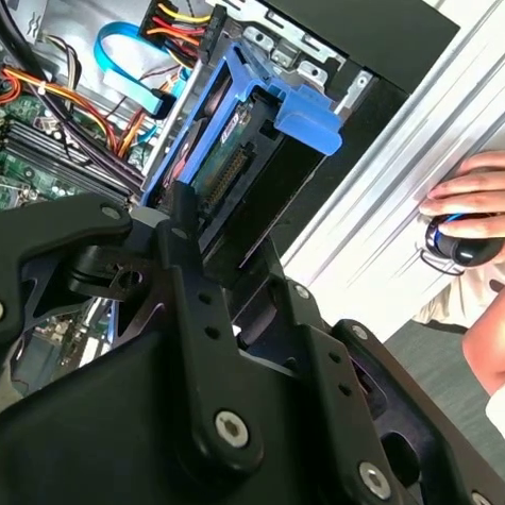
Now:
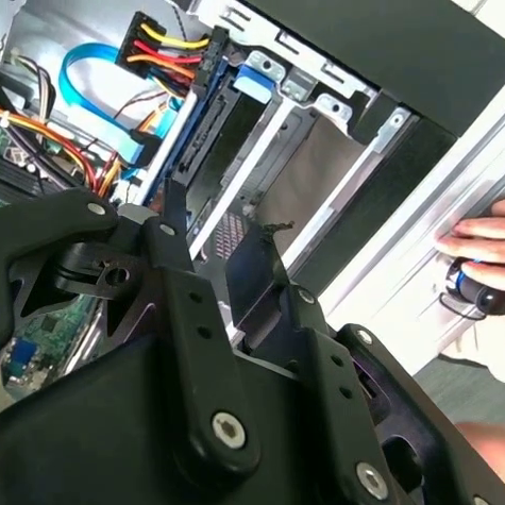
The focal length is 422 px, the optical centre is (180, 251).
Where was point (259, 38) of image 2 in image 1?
[252, 16]
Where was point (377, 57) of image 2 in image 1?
[344, 30]
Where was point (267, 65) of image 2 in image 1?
[259, 38]
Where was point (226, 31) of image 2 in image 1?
[224, 8]
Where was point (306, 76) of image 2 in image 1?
[291, 46]
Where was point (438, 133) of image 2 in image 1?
[393, 91]
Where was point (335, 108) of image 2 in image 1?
[314, 73]
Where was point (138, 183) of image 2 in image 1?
[151, 148]
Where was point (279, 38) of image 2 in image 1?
[267, 16]
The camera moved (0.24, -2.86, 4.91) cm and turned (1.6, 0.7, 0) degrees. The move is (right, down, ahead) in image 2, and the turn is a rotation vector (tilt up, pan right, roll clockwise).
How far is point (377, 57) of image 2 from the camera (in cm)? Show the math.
Match in image 1: (344, 30)
Lens distortion: small
With the camera's turn undone = (344, 30) rotated by (-1.6, -0.7, 0) degrees = (336, 46)
Shift in x = 336 - 377 = -41 px
Pixels from centre = 336 - 180 = 156 px
Depth = (focal length × move right - pixels from centre × move ahead) / shift = (422 × 0.24 - 156 × 4.91) / (-41) = (101.28 - 765.96) / (-41) = -664.68 / (-41) = 16.2 cm
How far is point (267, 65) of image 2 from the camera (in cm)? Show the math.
Match in image 1: (259, 38)
Lens distortion: small
With the camera's turn undone = (259, 38) rotated by (-1.6, -0.7, 0) degrees = (253, 53)
Shift in x = 253 - 267 = -14 px
Pixels from centre = 253 - 180 = 73 px
Depth = (focal length × move right - pixels from centre × move ahead) / shift = (422 × 0.24 - 73 × 4.91) / (-14) = (101.28 - 358.43) / (-14) = -257.15 / (-14) = 18.4 cm
